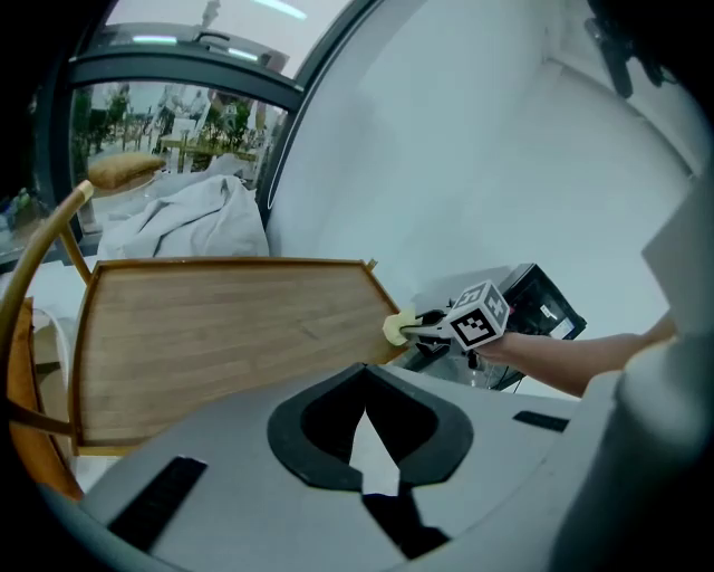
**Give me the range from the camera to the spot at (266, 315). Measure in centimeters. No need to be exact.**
About 27 cm

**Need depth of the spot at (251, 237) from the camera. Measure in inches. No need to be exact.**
About 17 in

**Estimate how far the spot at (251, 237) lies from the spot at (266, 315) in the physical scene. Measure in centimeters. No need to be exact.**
About 31 cm

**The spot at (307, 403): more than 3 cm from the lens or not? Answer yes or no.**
Yes

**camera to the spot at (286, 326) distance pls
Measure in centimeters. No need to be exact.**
About 27 cm

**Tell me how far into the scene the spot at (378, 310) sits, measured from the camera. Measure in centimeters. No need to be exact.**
About 42 cm

